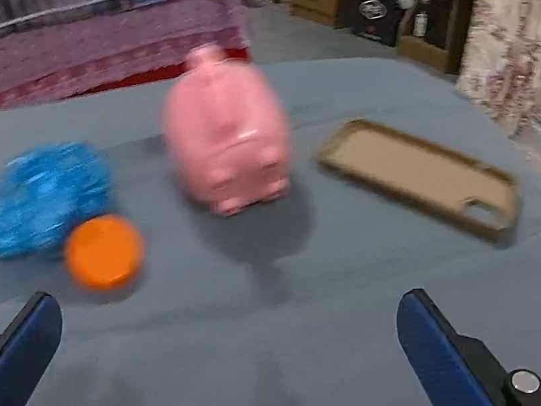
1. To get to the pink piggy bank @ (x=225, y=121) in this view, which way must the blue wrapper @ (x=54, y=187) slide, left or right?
Right
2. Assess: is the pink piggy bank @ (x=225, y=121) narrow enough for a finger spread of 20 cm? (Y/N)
Y
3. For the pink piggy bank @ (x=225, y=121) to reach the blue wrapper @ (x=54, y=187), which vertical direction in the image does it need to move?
Down
